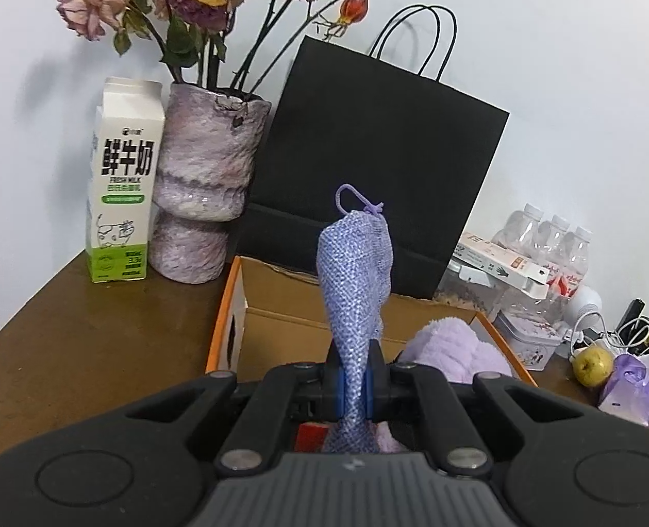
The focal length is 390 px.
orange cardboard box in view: Yes
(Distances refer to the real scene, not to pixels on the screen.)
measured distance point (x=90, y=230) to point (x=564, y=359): 30 in
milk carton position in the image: (x=122, y=187)
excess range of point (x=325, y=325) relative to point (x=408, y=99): 3 in
